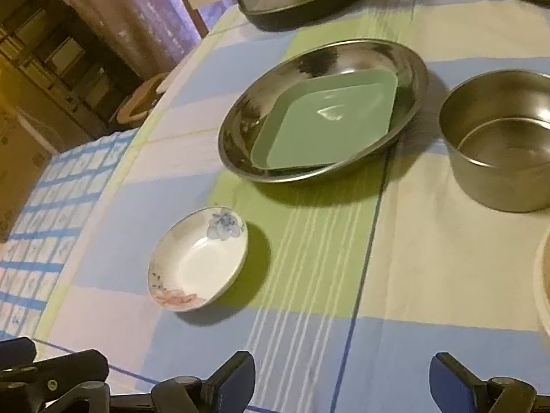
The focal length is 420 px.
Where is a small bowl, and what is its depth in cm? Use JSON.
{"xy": [199, 257], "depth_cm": 35.8}
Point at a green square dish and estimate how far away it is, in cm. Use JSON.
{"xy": [328, 119], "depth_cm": 40.1}
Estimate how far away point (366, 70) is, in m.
0.404
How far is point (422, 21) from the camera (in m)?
0.458
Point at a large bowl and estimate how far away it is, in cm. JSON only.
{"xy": [243, 122], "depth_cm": 41.5}
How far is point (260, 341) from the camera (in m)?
0.295
